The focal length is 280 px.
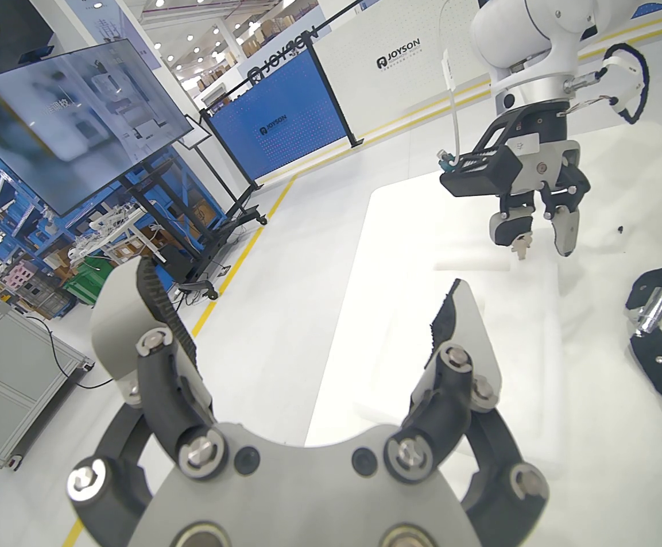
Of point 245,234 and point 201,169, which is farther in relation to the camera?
point 201,169

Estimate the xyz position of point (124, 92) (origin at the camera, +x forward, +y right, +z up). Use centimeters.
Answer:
(179.3, -151.2, 132.9)

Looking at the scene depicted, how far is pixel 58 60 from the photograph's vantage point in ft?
4.58

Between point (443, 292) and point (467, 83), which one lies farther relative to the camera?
point (467, 83)

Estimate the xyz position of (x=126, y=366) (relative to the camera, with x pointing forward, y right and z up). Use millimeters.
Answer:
(81, -65, -30)

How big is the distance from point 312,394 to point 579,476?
3.225 feet

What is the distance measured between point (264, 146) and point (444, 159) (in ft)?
11.44

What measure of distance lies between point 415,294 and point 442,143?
7.022ft

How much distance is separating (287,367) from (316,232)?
1097mm

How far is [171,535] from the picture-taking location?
0.05 metres

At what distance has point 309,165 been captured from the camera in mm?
3392

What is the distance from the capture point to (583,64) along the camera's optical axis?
2013 mm

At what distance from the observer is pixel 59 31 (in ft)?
6.17

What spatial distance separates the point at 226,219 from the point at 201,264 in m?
0.85

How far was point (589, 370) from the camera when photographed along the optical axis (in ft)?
0.95

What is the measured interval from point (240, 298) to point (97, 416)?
1283mm

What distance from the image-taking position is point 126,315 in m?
0.08

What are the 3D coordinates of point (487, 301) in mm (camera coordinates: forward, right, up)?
(357, 197, -35)

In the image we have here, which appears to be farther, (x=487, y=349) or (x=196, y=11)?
(x=196, y=11)

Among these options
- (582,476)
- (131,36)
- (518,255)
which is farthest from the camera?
(131,36)

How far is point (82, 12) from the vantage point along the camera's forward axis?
6.364ft

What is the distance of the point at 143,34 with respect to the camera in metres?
2.51

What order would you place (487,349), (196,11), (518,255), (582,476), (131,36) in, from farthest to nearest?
(196,11) > (131,36) > (518,255) > (582,476) > (487,349)
